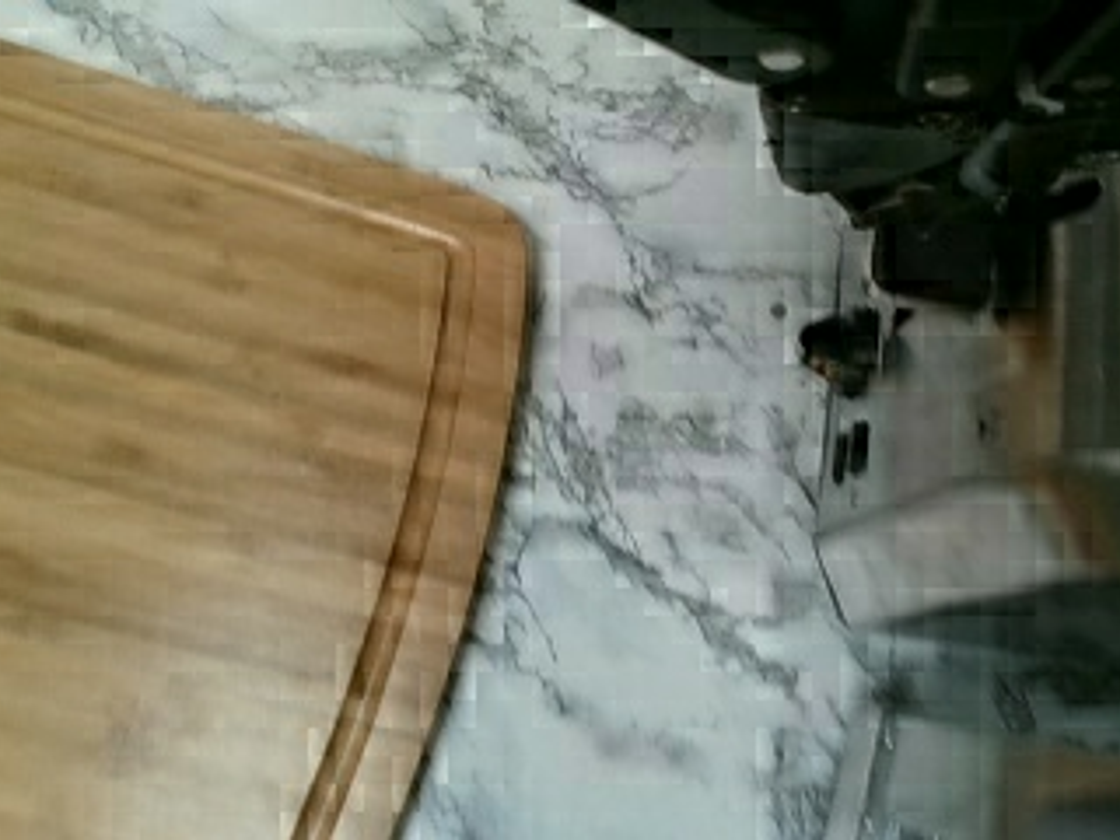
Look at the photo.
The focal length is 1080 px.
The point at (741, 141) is 0.0 cm above the countertop.
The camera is 35.4 cm above the countertop.
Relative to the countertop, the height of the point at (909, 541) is 9.6 cm.
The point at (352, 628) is 1.8 cm above the countertop.
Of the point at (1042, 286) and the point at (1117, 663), the point at (1117, 663) is lower.
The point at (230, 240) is 1.9 cm above the countertop.
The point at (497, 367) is 1.8 cm above the countertop.
